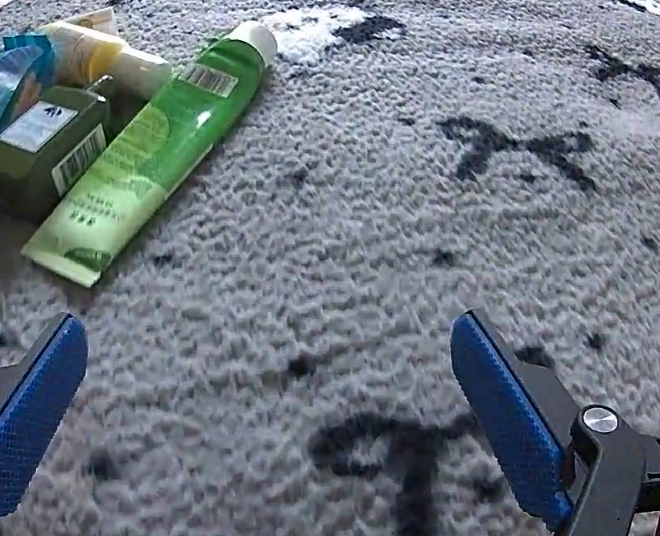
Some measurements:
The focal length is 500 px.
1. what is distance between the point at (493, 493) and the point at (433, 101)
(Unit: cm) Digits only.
18.5
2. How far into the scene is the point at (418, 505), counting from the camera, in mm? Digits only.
125
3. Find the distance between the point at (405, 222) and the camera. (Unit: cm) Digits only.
18.5
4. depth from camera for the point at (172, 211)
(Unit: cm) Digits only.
18.6
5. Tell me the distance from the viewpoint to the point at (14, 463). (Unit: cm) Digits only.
7.2
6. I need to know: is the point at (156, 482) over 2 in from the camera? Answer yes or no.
Yes.
